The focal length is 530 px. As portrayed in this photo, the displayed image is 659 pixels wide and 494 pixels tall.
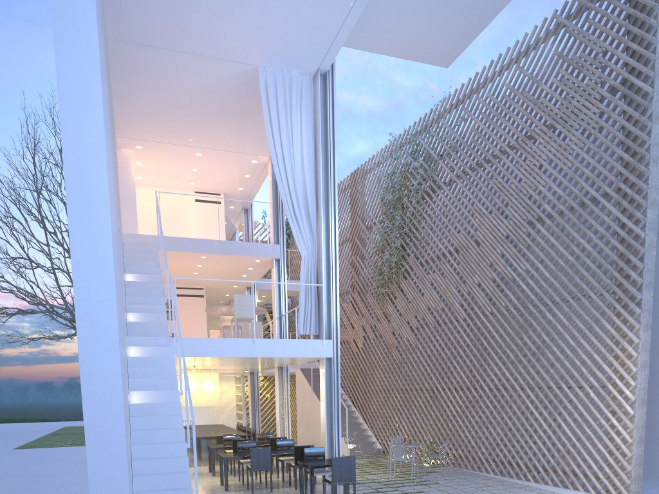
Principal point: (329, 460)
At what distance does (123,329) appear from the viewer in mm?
3790

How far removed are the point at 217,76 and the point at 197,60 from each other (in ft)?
0.86

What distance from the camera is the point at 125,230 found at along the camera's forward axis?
622cm

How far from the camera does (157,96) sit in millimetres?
5060

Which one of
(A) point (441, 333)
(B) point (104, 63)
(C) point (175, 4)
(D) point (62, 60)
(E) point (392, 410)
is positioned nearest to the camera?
(D) point (62, 60)

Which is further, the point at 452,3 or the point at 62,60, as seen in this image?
the point at 452,3

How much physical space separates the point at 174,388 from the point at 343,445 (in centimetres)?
366

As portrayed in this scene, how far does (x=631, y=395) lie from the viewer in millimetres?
4164

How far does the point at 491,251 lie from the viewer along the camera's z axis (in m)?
5.40

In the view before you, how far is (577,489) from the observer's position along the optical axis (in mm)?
4744

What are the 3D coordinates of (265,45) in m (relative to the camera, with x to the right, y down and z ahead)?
(-0.52, -3.40, 4.34)

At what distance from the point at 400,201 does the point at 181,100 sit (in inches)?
115

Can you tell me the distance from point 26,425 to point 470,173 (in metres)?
15.8

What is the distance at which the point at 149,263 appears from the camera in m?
5.66

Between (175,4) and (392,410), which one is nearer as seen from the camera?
(175,4)

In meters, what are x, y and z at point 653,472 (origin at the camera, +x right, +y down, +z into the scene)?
(3.15, 0.12, 5.14)

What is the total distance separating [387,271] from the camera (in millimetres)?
7052

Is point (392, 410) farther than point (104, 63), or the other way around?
point (392, 410)

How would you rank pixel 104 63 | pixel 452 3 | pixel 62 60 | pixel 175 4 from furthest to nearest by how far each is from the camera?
pixel 452 3
pixel 175 4
pixel 104 63
pixel 62 60

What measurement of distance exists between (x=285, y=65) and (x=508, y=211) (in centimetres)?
242

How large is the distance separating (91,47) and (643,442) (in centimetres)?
448

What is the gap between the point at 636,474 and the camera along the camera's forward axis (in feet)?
14.2
